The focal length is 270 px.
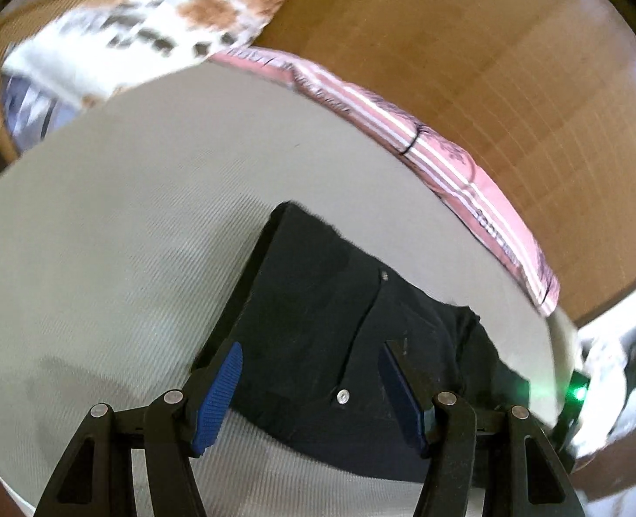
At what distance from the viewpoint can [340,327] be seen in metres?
0.204

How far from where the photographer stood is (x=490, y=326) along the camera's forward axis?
16.02 inches

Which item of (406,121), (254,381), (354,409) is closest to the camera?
(254,381)

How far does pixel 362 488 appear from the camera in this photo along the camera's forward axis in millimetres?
167

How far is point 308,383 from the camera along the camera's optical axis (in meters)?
0.173

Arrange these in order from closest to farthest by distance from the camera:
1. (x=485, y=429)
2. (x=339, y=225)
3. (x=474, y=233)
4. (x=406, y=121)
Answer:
(x=485, y=429) < (x=339, y=225) < (x=406, y=121) < (x=474, y=233)

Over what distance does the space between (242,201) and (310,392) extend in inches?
7.32

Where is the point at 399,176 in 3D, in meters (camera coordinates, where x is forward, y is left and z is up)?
(0.460, -0.149, 0.149)

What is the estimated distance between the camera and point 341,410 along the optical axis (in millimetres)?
178

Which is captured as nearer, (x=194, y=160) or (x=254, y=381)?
(x=254, y=381)

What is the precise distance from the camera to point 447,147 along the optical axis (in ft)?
1.533

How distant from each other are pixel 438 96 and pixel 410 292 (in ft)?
1.679

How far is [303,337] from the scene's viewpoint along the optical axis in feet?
0.604

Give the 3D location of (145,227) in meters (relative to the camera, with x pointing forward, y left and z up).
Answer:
(0.191, 0.144, 0.028)

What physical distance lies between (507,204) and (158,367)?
0.707 meters

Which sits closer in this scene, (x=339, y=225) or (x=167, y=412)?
(x=167, y=412)

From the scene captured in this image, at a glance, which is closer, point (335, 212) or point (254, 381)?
point (254, 381)

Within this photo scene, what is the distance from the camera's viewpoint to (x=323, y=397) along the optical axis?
174 millimetres

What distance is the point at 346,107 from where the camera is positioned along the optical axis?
1.420ft

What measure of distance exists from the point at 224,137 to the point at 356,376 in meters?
0.294

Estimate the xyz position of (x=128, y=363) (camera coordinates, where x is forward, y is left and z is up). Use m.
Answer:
(0.139, 0.127, -0.069)

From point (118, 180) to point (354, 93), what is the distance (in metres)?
0.409

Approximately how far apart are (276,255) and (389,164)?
365 mm
